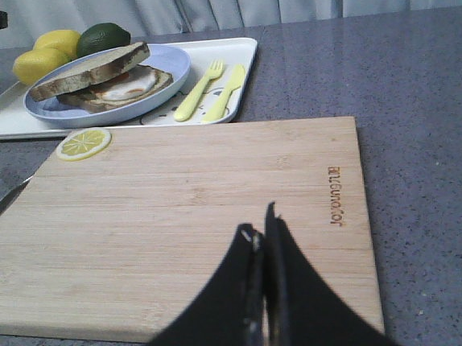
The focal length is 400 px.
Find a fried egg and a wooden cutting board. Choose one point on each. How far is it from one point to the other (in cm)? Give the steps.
Fried egg: at (134, 82), depth ≈ 51.2 cm
Wooden cutting board: at (117, 235), depth ≈ 32.7 cm
Difference in the image plane ≈ 16.0 cm
Depth difference = 51.2 − 32.7 = 18.5 cm
Distance = √(difference in the image plane² + depth difference²) = √(16.0² + 18.5²) = 24.5 cm
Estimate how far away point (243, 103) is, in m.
0.512
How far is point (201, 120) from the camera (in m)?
0.482
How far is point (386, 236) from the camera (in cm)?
30.7
